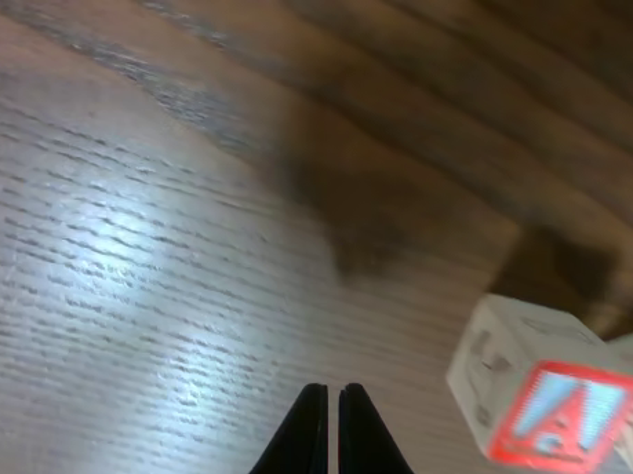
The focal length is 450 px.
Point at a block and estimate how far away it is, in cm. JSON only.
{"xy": [549, 393], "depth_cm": 9.9}
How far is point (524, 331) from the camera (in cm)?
10.6
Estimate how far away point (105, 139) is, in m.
0.100
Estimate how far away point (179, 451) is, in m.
0.135
